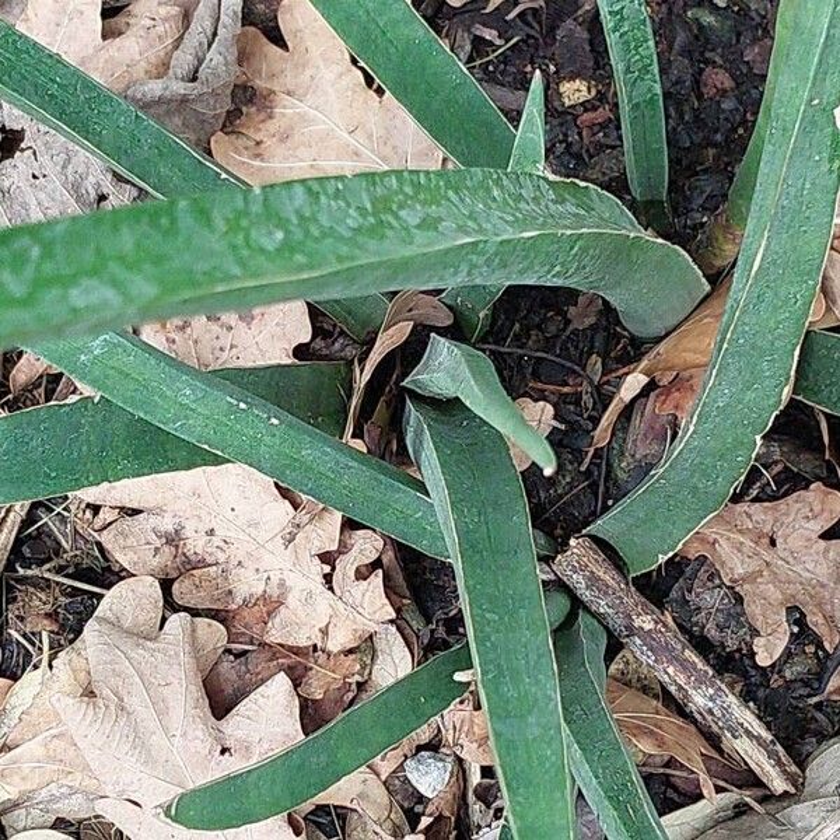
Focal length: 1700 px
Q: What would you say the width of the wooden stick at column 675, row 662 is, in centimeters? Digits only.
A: 1.3
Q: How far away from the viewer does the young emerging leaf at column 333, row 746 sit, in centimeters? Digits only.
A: 46.4
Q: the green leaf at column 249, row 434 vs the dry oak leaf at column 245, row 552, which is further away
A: dry oak leaf
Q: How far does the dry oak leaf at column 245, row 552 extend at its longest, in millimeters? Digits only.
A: 111
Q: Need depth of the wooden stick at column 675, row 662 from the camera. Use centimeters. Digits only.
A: 51.2
